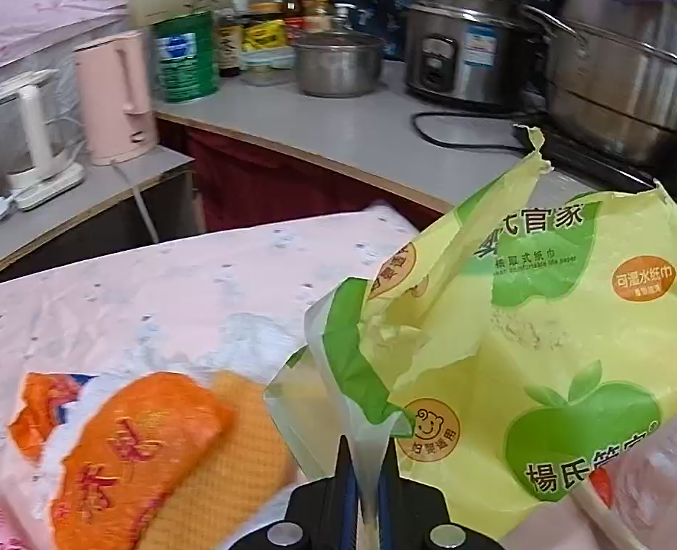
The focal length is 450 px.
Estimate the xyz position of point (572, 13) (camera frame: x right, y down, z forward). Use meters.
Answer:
(0.303, -0.368, 0.466)

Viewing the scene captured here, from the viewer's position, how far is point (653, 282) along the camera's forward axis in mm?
121

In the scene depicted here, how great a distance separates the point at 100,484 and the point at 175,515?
4.9 centimetres

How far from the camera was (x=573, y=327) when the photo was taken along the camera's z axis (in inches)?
4.73

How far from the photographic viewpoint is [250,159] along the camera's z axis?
760mm

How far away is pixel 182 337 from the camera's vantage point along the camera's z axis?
0.36m

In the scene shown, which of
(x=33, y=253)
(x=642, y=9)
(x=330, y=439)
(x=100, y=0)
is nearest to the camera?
(x=330, y=439)

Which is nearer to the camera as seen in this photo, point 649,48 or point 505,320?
point 505,320

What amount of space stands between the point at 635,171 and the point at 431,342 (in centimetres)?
57.0

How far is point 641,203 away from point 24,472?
0.41 meters

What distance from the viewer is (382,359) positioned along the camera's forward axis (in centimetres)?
10.3

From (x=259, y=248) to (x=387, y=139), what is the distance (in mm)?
287

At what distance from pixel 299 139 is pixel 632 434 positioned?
0.61 m

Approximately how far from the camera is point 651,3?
37.1cm

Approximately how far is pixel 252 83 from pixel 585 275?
0.95 meters

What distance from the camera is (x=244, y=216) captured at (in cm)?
91.6

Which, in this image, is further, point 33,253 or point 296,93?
point 296,93

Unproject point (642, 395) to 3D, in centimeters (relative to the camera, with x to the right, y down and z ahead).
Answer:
(9.1, 3.4, 10.6)

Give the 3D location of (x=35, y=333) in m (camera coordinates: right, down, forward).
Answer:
(-0.311, 0.048, 0.374)

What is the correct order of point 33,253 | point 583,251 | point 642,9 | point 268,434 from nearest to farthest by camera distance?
point 583,251 → point 268,434 → point 642,9 → point 33,253

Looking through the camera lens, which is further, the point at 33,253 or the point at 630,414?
the point at 33,253

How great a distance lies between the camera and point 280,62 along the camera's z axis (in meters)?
0.87

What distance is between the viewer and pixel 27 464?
0.26 meters
